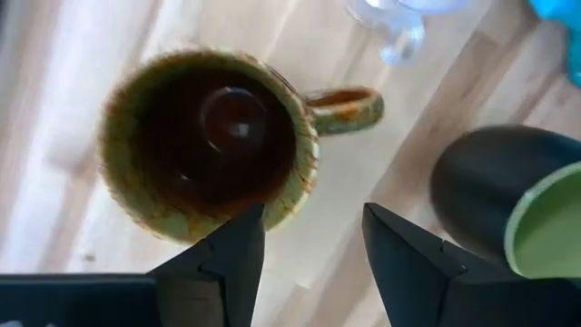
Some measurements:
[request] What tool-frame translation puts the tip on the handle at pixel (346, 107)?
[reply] About 1.8 centimeters right, 3.1 centimeters up and 5.9 centimeters forward.
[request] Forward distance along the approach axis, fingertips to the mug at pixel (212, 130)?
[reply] Estimated 14.6 centimeters.
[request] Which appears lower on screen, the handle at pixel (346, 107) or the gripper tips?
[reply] In the photo, the gripper tips appear lower than the handle at pixel (346, 107).
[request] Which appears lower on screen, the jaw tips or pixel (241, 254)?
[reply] In the image, pixel (241, 254) appears lower than the jaw tips.
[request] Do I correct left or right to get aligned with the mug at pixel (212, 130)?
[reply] For the mug at pixel (212, 130), it's left.
